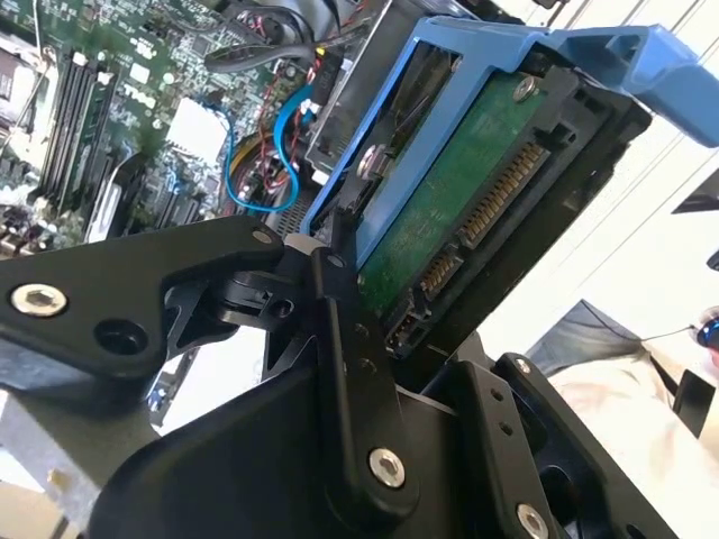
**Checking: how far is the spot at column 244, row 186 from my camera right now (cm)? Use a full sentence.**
The z-distance from the camera to the spot at column 244, row 186 is 40.6 centimetres.

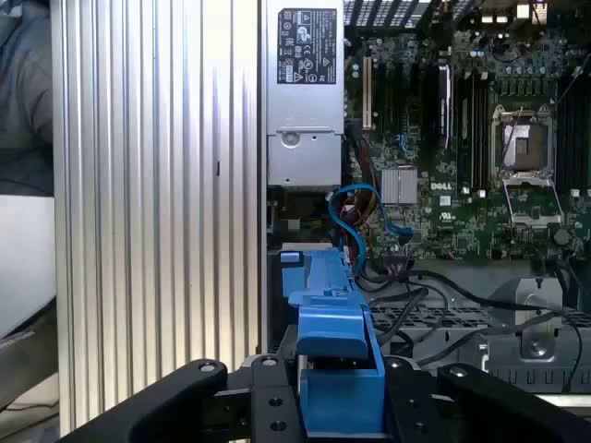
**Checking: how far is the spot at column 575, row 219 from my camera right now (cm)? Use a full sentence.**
The z-distance from the camera to the spot at column 575, row 219 is 45.5 centimetres.

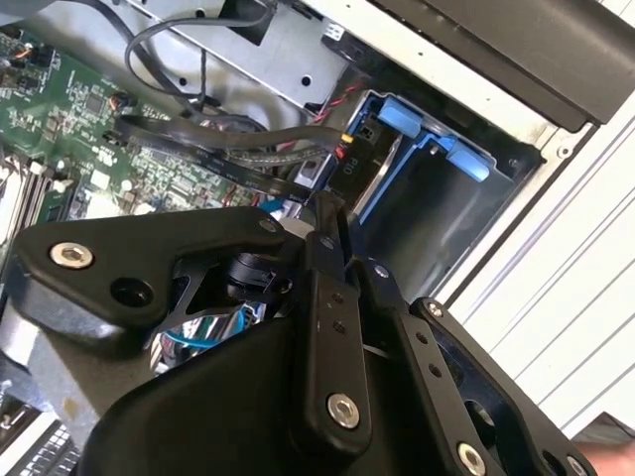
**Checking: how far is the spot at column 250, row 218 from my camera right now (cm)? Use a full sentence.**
The z-distance from the camera to the spot at column 250, row 218 is 11.2 centimetres.

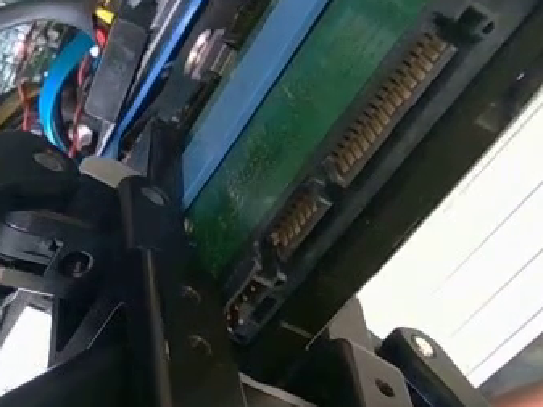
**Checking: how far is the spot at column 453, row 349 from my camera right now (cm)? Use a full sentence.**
The z-distance from the camera to the spot at column 453, row 349 is 49.0 centimetres.

